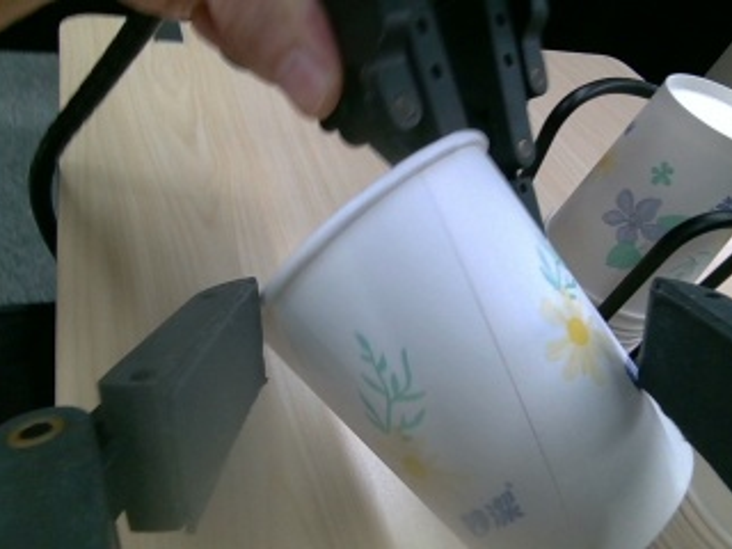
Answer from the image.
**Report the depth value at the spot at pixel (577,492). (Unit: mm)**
95 mm

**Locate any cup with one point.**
(474,376)

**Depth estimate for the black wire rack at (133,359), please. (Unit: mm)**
Not in this picture

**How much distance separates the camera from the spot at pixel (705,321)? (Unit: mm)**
72 mm

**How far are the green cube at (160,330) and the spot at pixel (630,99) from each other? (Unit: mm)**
No green cube in view

